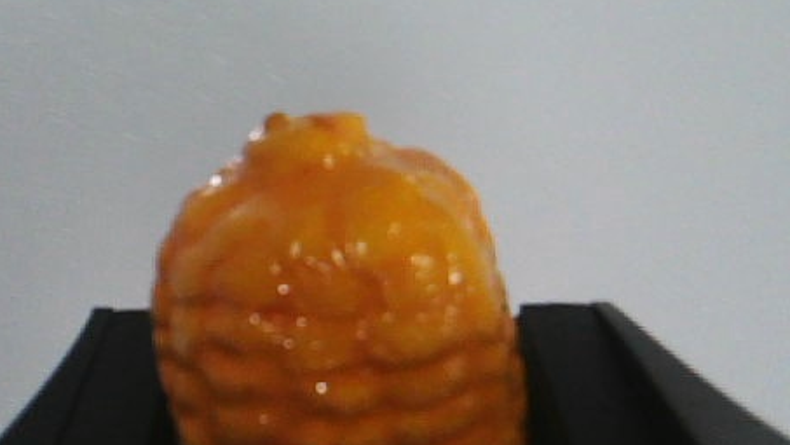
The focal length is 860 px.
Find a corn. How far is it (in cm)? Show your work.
Pixel: (335, 337)
Endpoints: (159, 365), (514, 336)
Size in the image = sqrt((514 - 159)**2 + (365 - 336)**2) = 356 px
Real size ~ 3.9 cm
Depth = focal length * real size / size in the image = 860 * 3.9 / 356 = 9.4 cm
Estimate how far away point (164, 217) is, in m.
0.234
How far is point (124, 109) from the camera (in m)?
0.235
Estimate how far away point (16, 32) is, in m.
0.233
